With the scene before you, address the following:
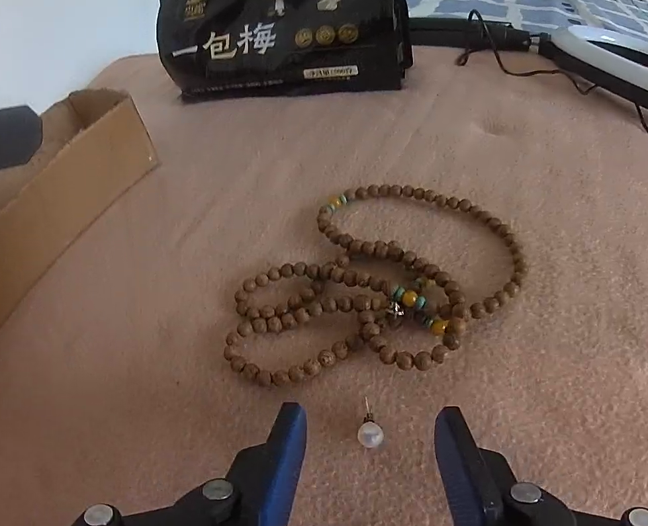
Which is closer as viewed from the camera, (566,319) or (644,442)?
(644,442)

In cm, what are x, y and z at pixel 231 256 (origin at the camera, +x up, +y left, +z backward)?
(0.4, 4.8, -20.9)

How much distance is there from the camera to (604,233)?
0.567ft

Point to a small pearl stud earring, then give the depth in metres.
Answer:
(370, 432), 0.129 metres

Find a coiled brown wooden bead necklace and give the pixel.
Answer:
(382, 285)

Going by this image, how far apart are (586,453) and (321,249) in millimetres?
149

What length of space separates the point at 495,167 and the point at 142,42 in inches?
27.32

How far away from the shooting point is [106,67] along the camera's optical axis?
56.6 cm

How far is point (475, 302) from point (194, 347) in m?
0.12

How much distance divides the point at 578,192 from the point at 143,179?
0.30 meters

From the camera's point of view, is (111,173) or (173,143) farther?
(173,143)

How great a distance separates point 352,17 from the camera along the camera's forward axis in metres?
0.28

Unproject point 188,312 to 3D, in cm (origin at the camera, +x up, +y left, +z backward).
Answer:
(-2.3, 6.6, -18.8)

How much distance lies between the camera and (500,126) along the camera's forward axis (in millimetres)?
255

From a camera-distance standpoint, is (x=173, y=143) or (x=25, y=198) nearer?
(x=25, y=198)

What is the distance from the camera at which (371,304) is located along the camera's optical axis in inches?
6.27

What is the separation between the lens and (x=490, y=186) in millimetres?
211

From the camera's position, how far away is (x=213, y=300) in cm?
19.0

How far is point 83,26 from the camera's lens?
49.9cm
